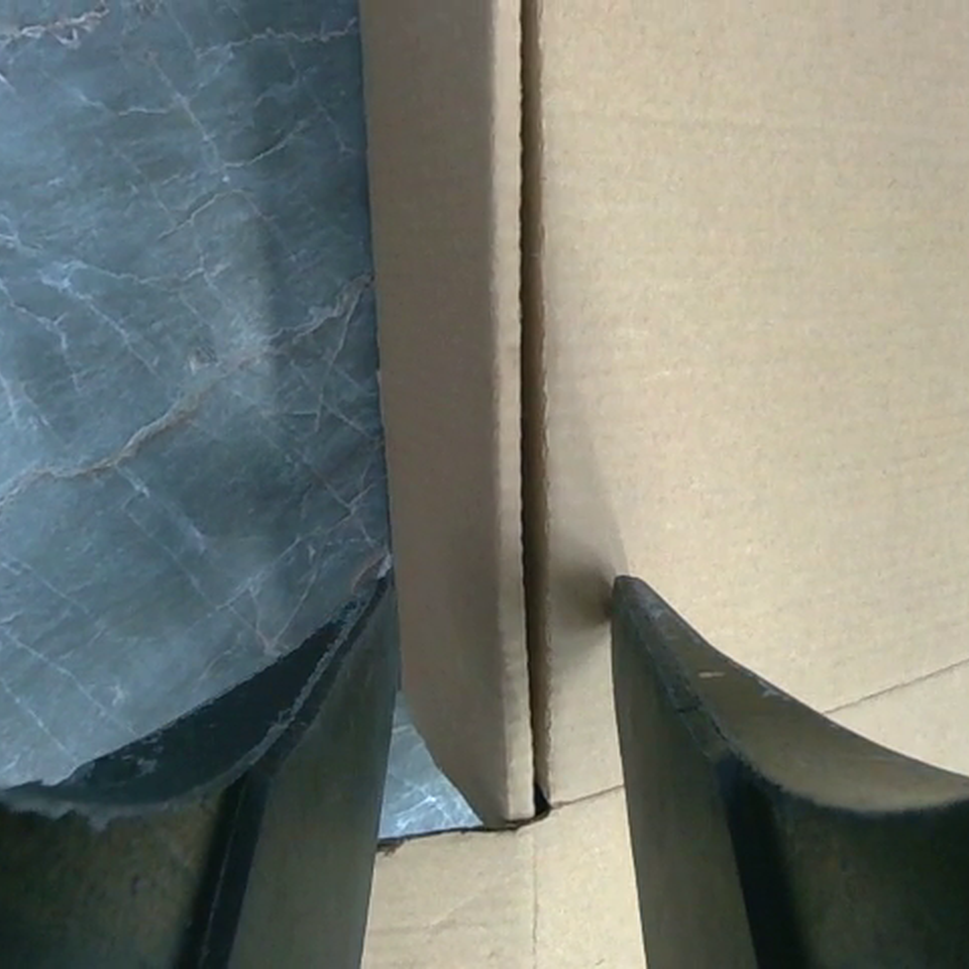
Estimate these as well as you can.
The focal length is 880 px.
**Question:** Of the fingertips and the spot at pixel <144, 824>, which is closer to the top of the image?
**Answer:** The fingertips are nearer the top of the image than the spot at pixel <144, 824>.

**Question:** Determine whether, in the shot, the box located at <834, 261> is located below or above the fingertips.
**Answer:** In the shot, the box located at <834, 261> is above the fingertips.

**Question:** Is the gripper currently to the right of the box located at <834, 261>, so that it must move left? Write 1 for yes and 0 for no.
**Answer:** 0

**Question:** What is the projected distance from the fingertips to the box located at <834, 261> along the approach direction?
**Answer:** 5.2 cm from the fingertips.

